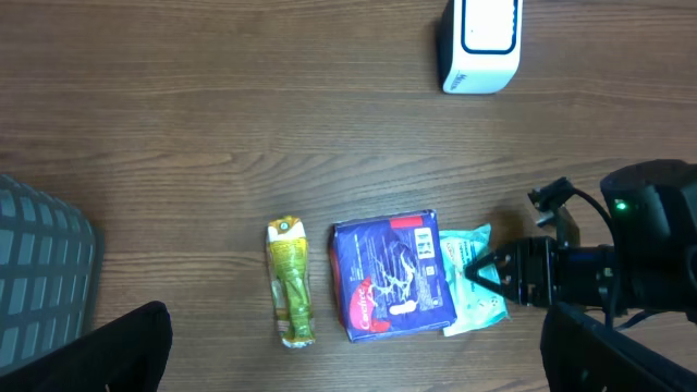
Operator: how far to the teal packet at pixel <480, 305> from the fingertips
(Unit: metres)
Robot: 0.37 metres
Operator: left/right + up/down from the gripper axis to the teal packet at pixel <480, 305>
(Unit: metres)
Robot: 0.15 metres right, then 0.22 metres down
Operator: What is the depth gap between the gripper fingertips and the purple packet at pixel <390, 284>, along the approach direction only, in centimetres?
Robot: 23 centimetres
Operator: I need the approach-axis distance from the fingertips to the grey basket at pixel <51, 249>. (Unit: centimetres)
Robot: 19 centimetres
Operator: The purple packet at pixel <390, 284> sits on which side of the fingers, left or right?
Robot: right
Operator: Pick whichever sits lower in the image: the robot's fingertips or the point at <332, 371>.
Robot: the point at <332, 371>
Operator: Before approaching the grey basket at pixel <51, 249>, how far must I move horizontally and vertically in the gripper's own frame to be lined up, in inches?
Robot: 11 inches left, then 4 inches down
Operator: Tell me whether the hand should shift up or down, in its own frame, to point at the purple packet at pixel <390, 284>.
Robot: down
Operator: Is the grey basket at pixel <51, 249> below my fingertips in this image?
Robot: no
